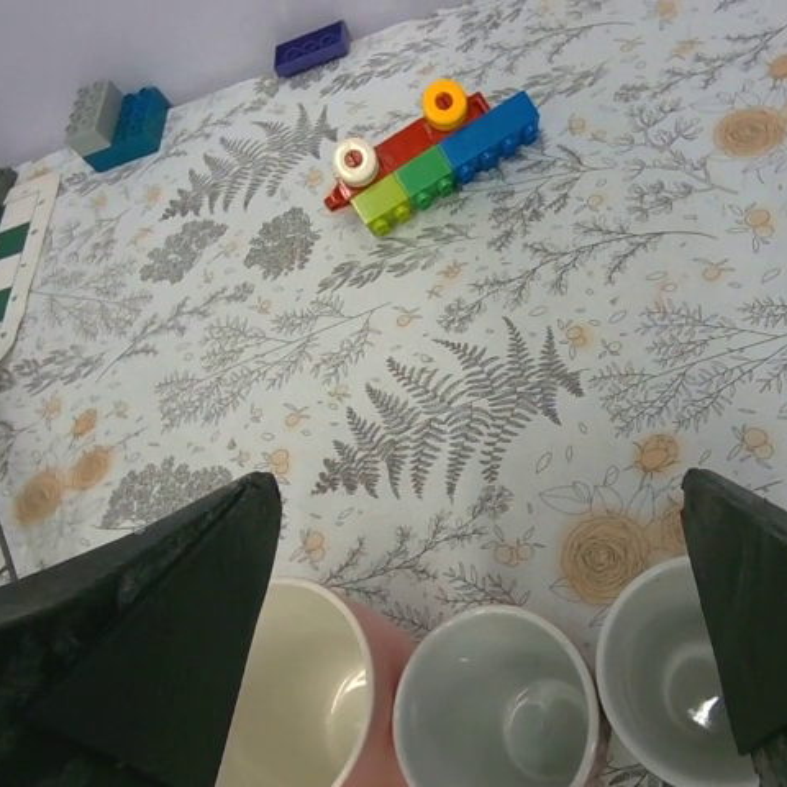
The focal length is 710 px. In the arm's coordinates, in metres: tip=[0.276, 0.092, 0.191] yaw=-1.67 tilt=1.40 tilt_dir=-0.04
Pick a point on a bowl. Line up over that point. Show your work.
Bowl: pixel (656, 663)
Going straight down, the gripper lands at: (620, 649)
Offset right in the picture ≈ 0.016 m
Offset up in the picture ≈ -0.010 m
Picture right, in the arm's axes = (cos(yaw), sin(yaw)) = (cos(-1.67), sin(-1.67)) = (-0.099, -0.995)
Picture up, in the arm's axes = (-sin(yaw), cos(yaw)) = (0.995, -0.099)
Move = offset right * picture right + offset up * picture up = 0.016 * (-0.099, -0.995) + (-0.010) * (0.995, -0.099) = (-0.012, -0.015) m
New position = tip + move = (0.276, 0.092) + (-0.012, -0.015) = (0.264, 0.077) m
Length of the move = sqrt((-0.012)^2 + (-0.015)^2) = 0.019 m
Already lined up (within 0.02 m)? 0.019 < 0.02, so yes
